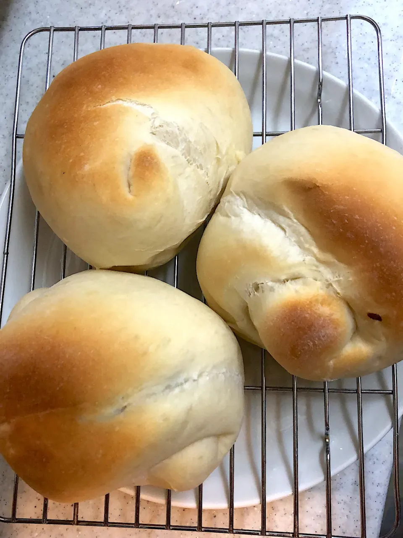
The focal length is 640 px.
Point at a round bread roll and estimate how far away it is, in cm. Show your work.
Position in the image: (134, 151)
Edge pixels: (60, 236), (216, 59)
Apparent span = √((216 − 60)² + (236 − 59)²) = 236 px
Real span ≈ 10.2 cm
Depth = focal length × real span / apparent span = 640 × 10.2 / 236 = 27.7 cm
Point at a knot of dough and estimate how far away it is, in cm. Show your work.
Position in the image: (301, 323)
Edge pixels: (253, 288), (340, 352)
Apparent span = √((340 − 253)² + (352 − 288)²) = 108 px
Real span ≈ 4.4 cm
Depth = focal length × real span / apparent span = 640 × 4.4 / 108 = 26.1 cm
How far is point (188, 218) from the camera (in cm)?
28.7
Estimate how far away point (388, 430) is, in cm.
29.5
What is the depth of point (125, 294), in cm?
27.0
